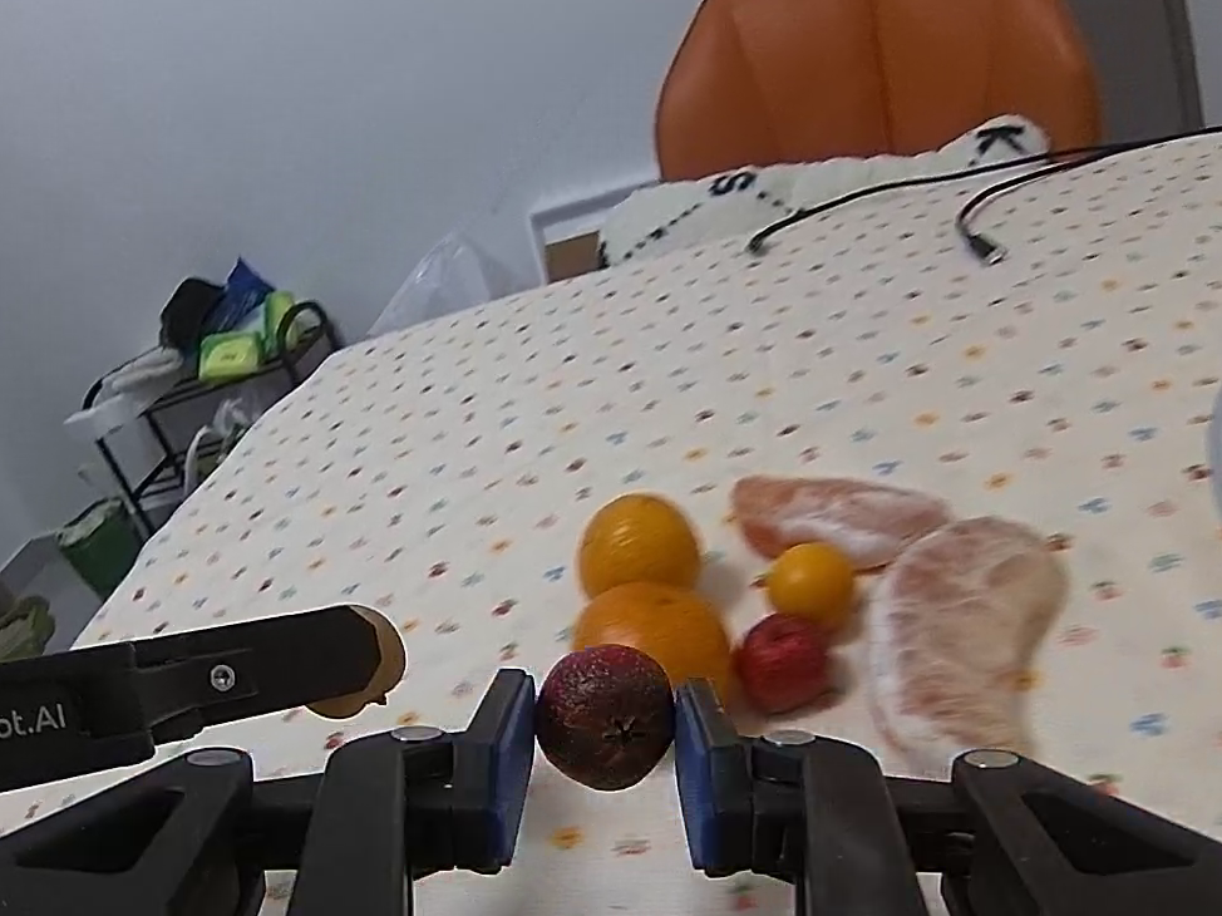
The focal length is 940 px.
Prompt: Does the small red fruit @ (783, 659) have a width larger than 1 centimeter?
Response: Yes

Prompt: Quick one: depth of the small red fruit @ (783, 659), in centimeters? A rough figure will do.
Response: 22 centimeters

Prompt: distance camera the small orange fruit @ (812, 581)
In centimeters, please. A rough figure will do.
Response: 24 centimeters

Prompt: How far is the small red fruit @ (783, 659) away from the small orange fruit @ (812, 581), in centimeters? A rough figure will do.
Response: 3 centimeters

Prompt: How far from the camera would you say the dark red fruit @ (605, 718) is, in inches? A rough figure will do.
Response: 5 inches

